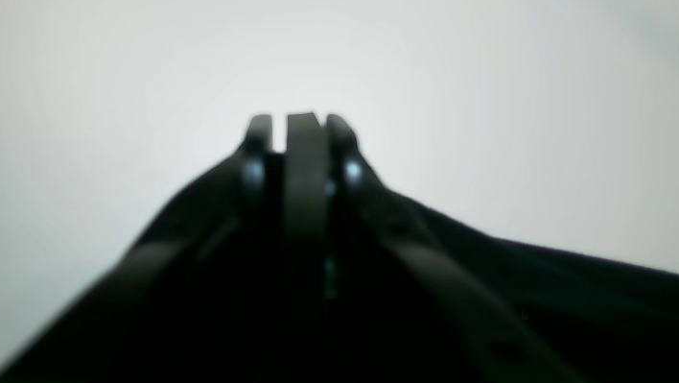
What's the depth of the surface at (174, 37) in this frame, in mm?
About 190 mm
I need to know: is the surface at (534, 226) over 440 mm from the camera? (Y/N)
N
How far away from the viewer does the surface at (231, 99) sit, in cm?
About 18.3 cm
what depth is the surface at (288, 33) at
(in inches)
About 7.8 in
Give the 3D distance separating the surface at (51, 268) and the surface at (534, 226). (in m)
About 0.155 m
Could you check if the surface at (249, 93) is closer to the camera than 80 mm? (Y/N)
N
